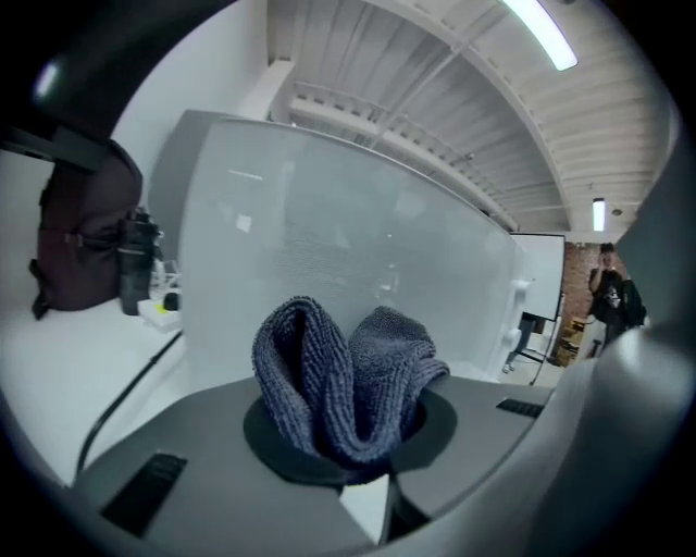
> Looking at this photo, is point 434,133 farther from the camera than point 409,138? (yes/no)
no
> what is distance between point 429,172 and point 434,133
1.00 meters
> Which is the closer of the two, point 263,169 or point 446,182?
point 263,169
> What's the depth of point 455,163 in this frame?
2.11 meters
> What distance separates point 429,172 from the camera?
2.59 meters
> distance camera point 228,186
0.54 meters
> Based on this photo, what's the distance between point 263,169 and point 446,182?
3.47 meters
